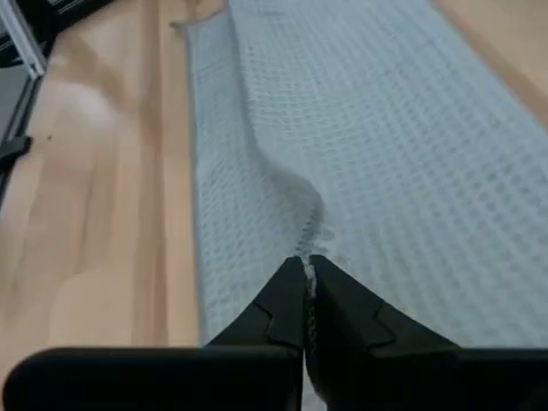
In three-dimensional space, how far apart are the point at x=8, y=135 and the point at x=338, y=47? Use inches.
15.5
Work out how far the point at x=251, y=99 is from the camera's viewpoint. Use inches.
10.9
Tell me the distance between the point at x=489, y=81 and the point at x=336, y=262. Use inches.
5.4
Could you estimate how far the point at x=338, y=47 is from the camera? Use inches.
11.0
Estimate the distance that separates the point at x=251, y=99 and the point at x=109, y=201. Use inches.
5.4
